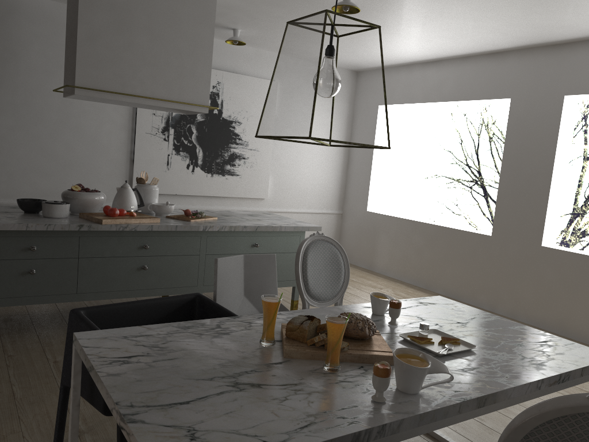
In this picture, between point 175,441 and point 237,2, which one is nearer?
point 175,441

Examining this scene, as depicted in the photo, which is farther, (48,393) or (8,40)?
(8,40)

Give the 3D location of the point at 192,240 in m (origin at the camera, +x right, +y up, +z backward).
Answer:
(-0.69, -0.13, -3.46)

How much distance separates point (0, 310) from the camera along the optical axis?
3491 millimetres

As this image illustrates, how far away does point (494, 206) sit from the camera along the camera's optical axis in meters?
5.19

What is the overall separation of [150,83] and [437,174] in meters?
3.55

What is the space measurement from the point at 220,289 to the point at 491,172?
384cm

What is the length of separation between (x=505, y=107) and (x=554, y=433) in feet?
15.2

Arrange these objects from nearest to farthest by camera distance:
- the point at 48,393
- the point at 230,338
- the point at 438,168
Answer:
the point at 230,338 → the point at 48,393 → the point at 438,168

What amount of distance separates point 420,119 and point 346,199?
1324 mm

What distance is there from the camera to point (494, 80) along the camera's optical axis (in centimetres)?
474

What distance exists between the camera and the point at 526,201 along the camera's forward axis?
4463mm

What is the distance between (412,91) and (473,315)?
12.4 ft

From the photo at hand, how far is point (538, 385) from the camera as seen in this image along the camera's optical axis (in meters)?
1.64

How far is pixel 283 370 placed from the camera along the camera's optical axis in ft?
5.01

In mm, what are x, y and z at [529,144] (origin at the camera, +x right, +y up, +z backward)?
(2050, 665, -4451)

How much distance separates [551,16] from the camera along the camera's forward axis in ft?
11.7

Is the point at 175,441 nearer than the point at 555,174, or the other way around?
the point at 175,441

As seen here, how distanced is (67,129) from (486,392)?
14.1 ft

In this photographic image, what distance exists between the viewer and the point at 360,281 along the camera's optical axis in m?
5.45

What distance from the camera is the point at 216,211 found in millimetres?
4270

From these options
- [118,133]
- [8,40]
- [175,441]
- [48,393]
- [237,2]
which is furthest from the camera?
[118,133]

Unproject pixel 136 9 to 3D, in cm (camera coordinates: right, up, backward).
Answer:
(-102, 137, -330)
